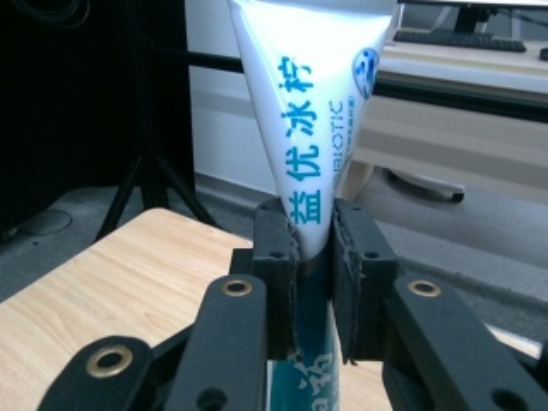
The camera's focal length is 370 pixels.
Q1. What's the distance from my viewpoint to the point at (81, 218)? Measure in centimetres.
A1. 165.2 centimetres

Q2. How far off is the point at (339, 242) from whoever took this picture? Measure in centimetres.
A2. 8.8 centimetres

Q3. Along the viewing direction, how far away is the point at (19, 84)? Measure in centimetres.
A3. 124.7 centimetres

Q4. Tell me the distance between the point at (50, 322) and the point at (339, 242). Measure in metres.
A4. 0.454 metres

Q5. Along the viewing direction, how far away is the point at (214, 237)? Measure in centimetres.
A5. 57.3 centimetres

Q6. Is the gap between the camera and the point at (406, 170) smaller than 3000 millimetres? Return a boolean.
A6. true

